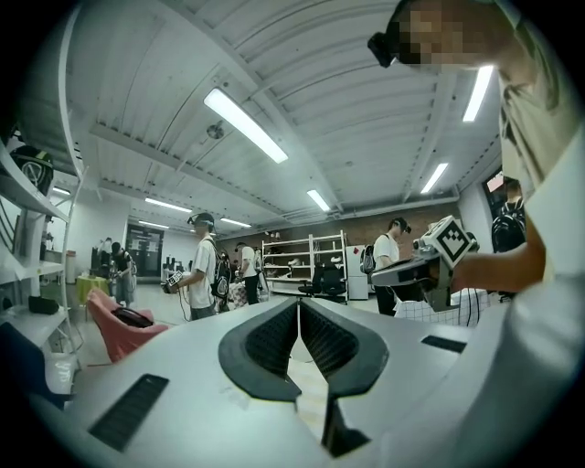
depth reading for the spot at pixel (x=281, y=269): 15.9 feet.
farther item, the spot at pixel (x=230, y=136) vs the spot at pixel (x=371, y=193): The spot at pixel (x=371, y=193).
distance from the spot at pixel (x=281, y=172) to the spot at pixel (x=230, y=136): 3.9 feet.
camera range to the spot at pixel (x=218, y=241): 19.3 feet.
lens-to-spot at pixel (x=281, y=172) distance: 8.6 feet.
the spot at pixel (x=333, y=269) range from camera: 12.2 feet.
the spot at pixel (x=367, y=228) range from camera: 13.6 feet.
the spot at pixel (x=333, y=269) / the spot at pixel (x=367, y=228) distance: 5.8 feet.
